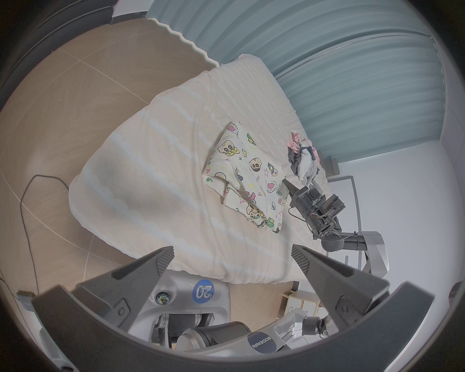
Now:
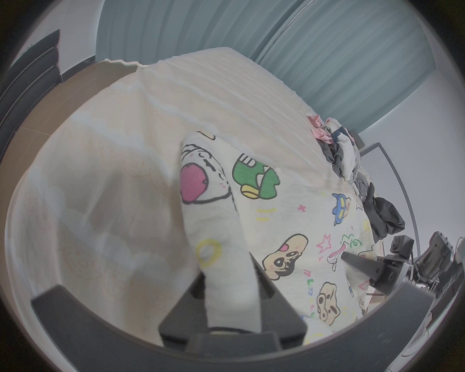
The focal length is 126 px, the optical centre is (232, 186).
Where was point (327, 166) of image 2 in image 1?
[285, 162]
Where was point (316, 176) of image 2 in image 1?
[273, 160]
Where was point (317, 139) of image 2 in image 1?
[288, 147]
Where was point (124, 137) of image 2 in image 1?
[211, 113]
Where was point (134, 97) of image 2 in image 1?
[211, 96]
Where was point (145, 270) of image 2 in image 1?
[213, 147]
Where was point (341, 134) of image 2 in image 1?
[305, 149]
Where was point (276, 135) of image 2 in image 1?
[259, 133]
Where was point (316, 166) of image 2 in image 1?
[277, 157]
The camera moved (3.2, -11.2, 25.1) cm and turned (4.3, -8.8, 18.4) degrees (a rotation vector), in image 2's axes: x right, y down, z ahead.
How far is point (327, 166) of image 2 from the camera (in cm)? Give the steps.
In image 1: (285, 162)
Lens distortion: too large to triangulate
Depth by eye ≈ 32.3 cm
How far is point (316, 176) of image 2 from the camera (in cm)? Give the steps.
In image 1: (273, 160)
Lens distortion: too large to triangulate
Depth by eye ≈ 24.0 cm
